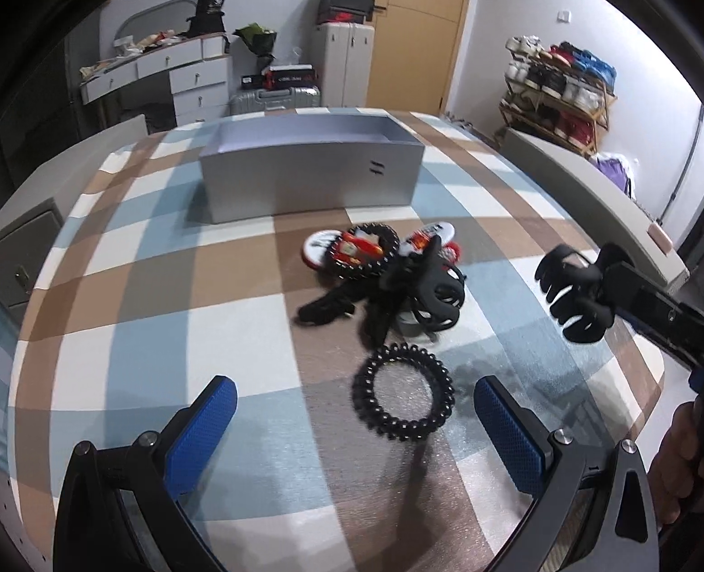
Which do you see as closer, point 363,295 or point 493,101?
point 363,295

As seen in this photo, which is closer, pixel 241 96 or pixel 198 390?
pixel 198 390

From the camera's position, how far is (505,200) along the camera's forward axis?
302 millimetres

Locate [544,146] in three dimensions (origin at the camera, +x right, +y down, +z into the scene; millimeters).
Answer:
(389, -292, 415)

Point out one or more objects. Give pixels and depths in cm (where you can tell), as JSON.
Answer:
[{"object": "wooden door", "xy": [414, 50]}, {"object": "silver suitcase", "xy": [276, 99], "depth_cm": 114.1}, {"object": "checked cloth", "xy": [182, 334], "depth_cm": 14.6}, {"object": "shoe rack", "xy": [558, 94]}]

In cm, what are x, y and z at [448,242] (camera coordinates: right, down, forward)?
(6.1, -2.8, 16.9)

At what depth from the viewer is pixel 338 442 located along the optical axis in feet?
0.387

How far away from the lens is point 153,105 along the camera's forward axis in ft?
3.962

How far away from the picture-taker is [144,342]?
0.454 ft

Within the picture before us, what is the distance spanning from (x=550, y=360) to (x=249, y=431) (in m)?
0.197

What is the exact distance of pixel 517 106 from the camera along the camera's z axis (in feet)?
3.732

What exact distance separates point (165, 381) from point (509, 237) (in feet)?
1.009

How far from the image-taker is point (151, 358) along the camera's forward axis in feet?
0.433

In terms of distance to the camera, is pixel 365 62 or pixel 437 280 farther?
pixel 365 62

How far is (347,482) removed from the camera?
0.105 meters

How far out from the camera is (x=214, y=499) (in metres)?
0.089

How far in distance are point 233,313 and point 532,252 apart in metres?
0.268

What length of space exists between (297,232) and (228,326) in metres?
0.095
